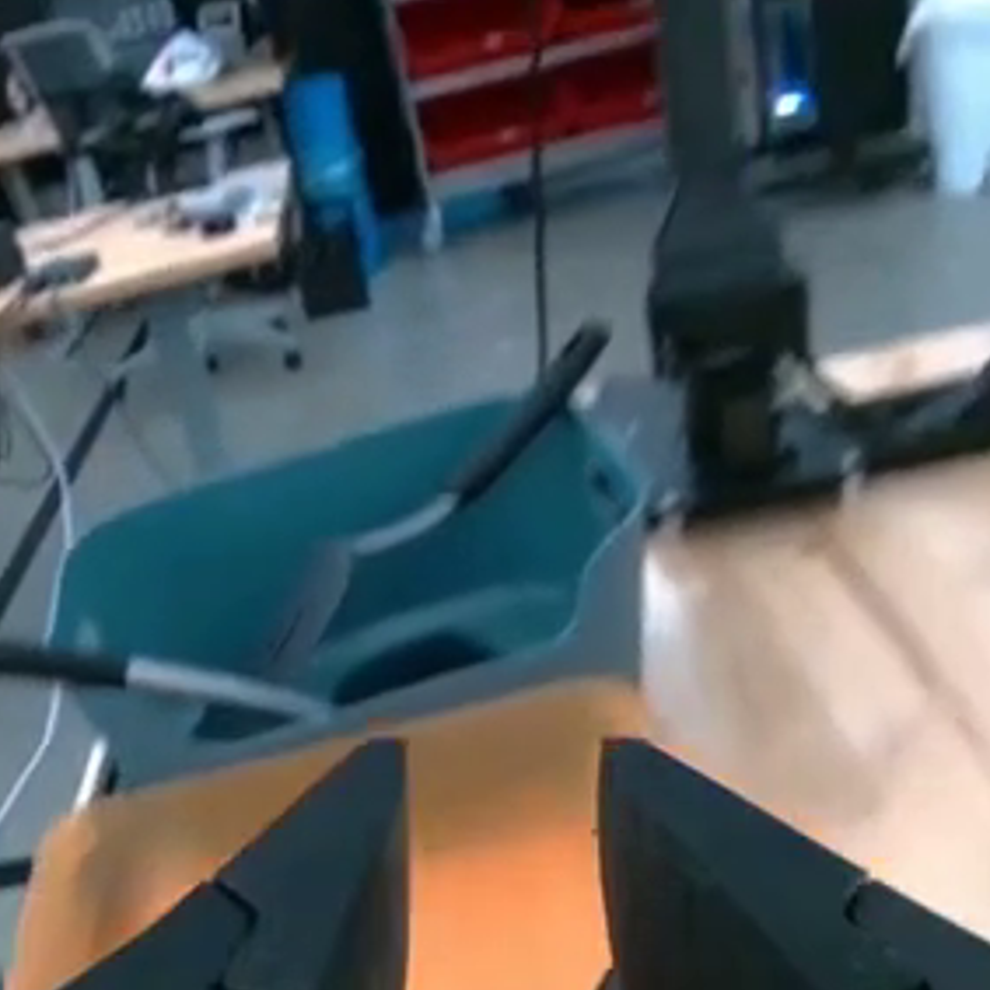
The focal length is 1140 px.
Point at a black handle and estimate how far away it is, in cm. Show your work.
Pixel: (578, 358)
Opposite edges: (461, 501), (607, 327)
Size in pixels = √((607 − 461)² + (501 − 327)²) = 227 px
Actual size ≈ 11.6 cm
Depth = focal length × actual size / size in pixels = 1140 × 11.6 / 227 = 58.3 cm
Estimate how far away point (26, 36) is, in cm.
317.3
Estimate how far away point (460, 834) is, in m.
0.499
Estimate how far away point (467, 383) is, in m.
3.233
